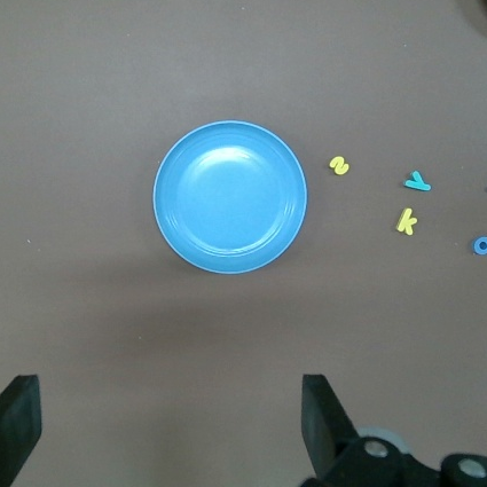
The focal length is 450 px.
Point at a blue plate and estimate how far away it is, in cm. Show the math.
Location: (228, 186)
Endpoints: (230, 120), (230, 273)
Apparent size = 273 - 120 = 153 px
Real size: about 19.7 cm
Distance = focal length * real size / apparent size = 450 * 19.7 / 153 = 57.9 cm
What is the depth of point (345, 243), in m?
0.604
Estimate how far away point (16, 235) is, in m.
0.595
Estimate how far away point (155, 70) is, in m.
0.572
